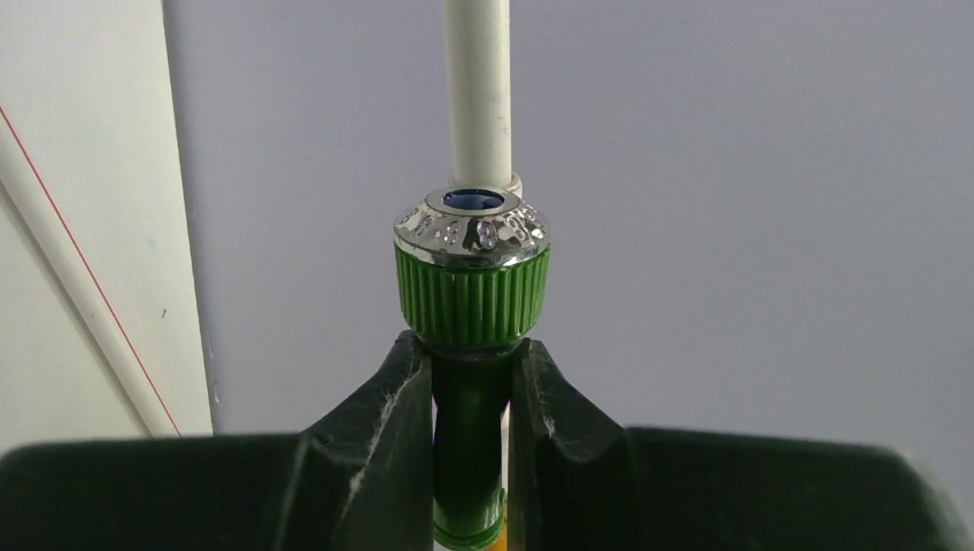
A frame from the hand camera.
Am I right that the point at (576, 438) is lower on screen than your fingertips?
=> yep
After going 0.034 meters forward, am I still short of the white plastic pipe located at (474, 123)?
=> yep
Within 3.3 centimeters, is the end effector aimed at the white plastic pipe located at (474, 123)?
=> yep
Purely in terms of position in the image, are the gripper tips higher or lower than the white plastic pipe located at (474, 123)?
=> lower
